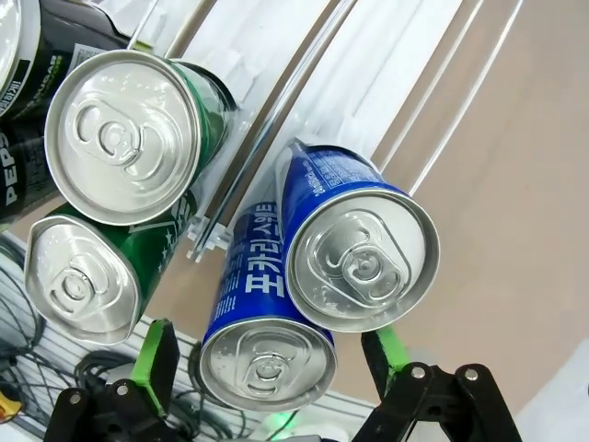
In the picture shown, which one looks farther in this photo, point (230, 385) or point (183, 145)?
point (230, 385)

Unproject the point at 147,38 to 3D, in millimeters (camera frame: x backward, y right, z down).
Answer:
(-175, -94, -123)

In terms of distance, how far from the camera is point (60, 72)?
8.9cm

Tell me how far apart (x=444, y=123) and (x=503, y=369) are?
1.093 ft

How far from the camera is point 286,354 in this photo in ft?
0.365

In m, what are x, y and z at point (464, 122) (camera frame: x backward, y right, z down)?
(-0.229, 0.133, -0.084)

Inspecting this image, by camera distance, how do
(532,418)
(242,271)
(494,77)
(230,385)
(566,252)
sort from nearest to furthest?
(230,385), (242,271), (494,77), (566,252), (532,418)

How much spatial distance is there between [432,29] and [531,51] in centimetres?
11.2

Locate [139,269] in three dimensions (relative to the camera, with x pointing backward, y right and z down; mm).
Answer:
(-100, -50, 13)

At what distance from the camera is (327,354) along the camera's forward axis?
4.42 inches

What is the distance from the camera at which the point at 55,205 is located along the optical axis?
22.4cm

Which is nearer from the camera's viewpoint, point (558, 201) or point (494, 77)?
point (494, 77)

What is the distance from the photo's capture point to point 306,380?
11.7 centimetres

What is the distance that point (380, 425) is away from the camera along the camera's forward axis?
0.072 meters

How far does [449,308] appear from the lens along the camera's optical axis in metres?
0.294

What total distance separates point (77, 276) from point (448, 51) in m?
0.265

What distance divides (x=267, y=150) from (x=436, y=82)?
0.447ft

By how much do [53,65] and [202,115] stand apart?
63mm

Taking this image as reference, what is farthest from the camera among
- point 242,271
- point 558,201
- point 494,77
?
point 558,201

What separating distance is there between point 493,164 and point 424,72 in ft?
0.327

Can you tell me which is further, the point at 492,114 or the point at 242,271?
the point at 492,114

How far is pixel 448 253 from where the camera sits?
0.271 meters

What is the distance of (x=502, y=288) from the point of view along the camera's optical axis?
29.5 centimetres
